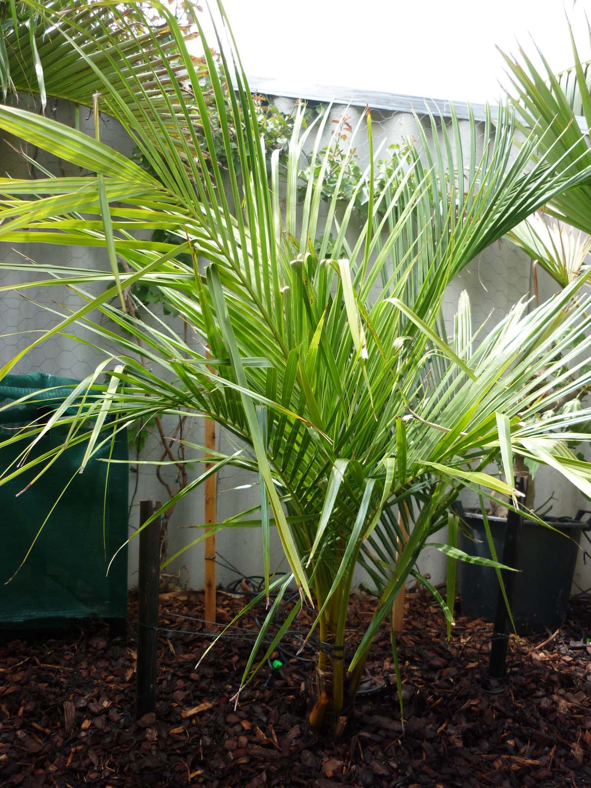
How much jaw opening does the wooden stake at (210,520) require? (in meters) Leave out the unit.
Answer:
0.03
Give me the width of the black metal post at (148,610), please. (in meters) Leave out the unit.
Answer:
0.05
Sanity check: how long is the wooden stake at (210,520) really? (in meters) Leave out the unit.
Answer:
0.85
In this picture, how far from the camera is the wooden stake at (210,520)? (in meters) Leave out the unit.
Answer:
2.56
